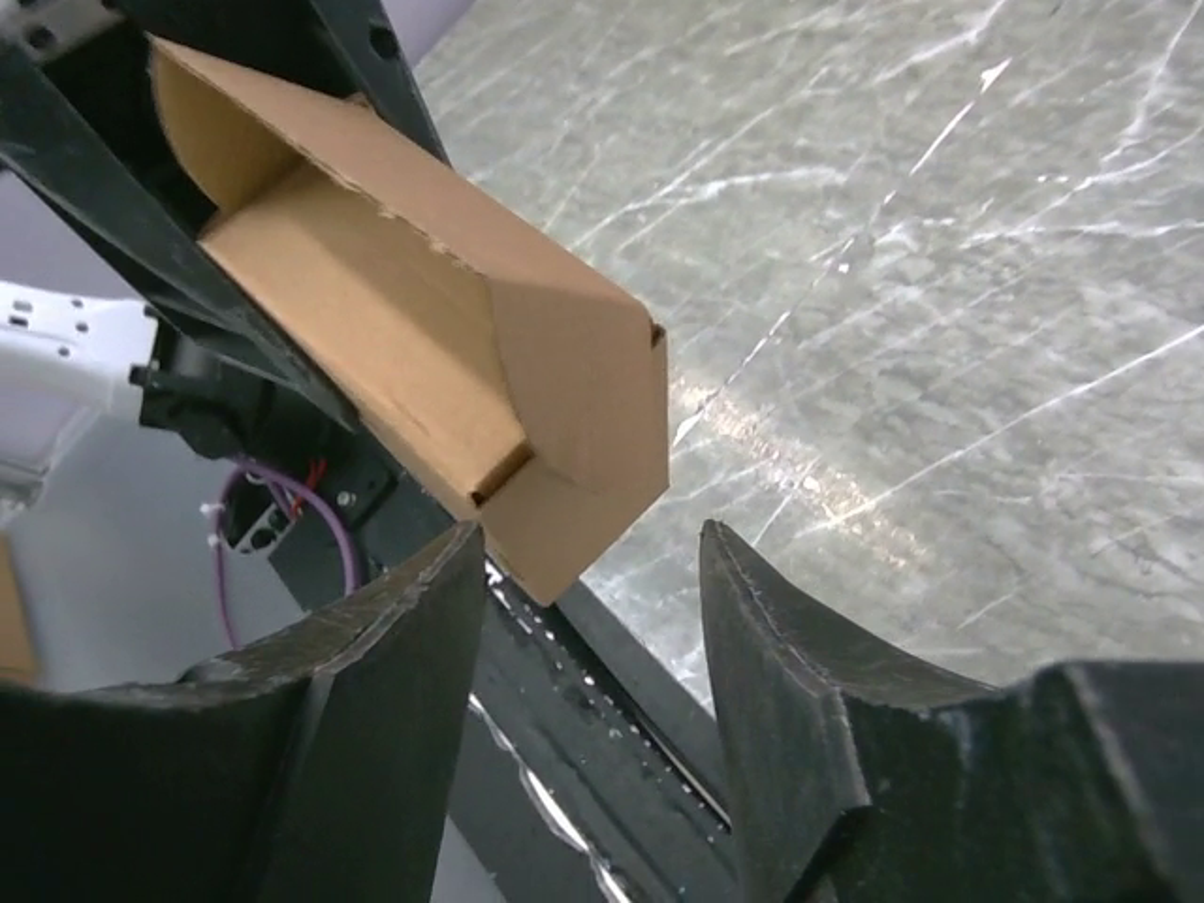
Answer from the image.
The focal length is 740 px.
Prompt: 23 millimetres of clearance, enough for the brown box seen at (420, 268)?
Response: No

